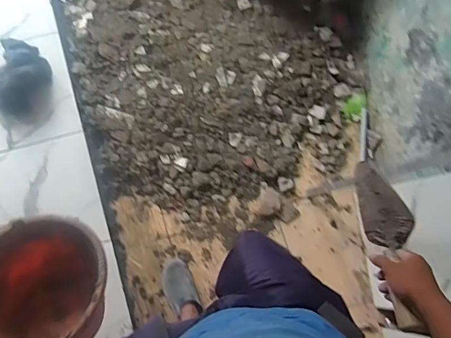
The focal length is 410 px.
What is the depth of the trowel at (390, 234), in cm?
74.2
